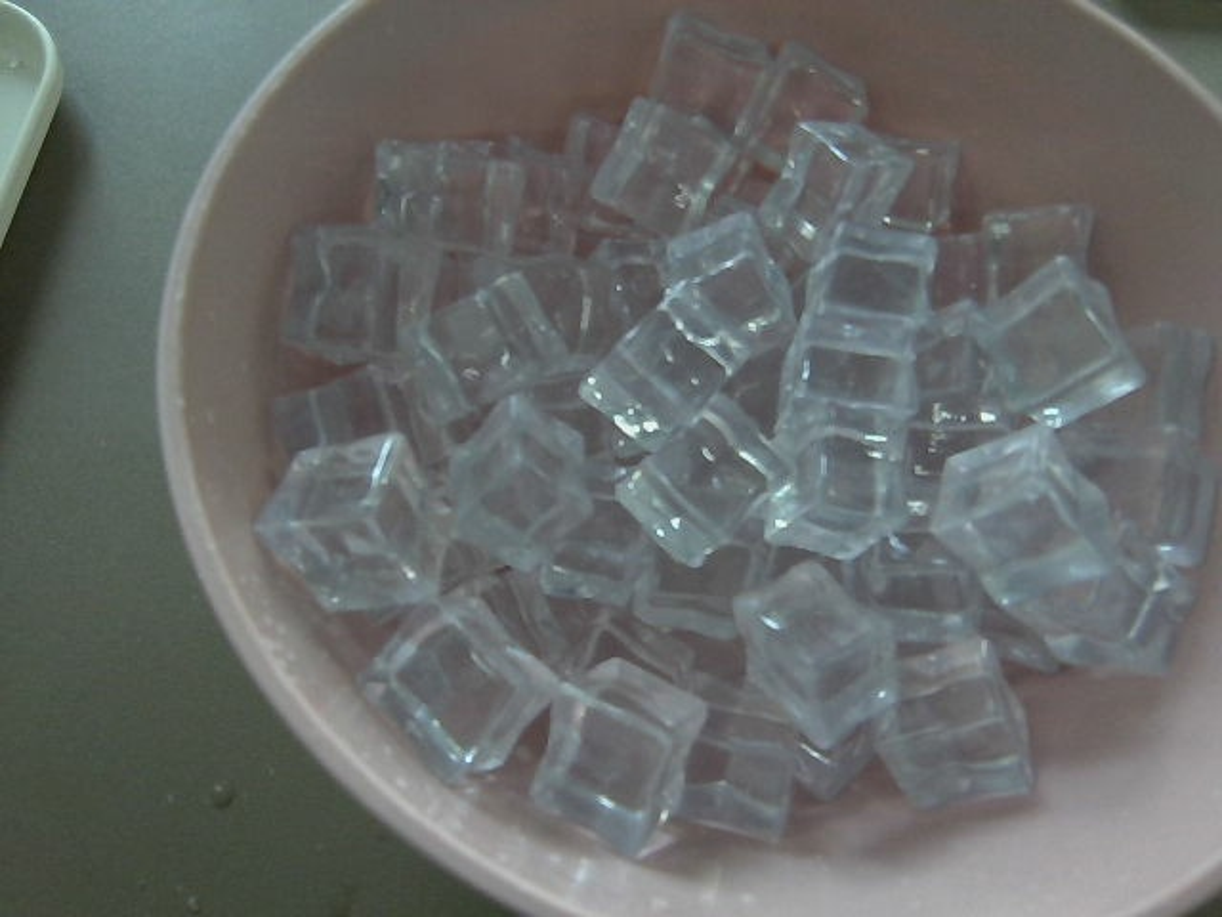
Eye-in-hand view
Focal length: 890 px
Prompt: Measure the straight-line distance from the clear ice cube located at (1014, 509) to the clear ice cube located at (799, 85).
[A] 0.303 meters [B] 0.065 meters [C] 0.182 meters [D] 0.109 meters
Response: [D] 0.109 meters

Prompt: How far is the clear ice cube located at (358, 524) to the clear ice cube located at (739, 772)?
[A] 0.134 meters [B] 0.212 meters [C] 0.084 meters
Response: [C] 0.084 meters

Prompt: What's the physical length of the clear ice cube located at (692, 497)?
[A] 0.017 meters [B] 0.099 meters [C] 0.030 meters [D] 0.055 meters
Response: [C] 0.030 meters

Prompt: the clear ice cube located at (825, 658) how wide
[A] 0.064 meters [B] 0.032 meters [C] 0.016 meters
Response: [B] 0.032 meters

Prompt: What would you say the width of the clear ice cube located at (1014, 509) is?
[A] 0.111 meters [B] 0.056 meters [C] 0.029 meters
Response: [C] 0.029 meters

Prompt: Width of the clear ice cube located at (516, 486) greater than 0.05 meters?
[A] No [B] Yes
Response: [A] No

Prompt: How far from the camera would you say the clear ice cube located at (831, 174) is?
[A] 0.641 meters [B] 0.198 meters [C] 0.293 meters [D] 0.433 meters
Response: [B] 0.198 meters

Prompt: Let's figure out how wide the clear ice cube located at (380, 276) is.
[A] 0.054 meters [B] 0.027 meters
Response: [B] 0.027 meters

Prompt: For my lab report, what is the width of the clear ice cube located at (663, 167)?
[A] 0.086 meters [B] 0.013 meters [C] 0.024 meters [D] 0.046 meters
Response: [C] 0.024 meters

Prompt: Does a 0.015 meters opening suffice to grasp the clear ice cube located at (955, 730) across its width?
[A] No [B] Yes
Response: [A] No

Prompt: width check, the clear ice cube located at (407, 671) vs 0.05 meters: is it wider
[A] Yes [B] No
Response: [B] No

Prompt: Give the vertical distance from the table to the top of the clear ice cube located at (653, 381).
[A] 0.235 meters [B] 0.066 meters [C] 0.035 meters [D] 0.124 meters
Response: [B] 0.066 meters

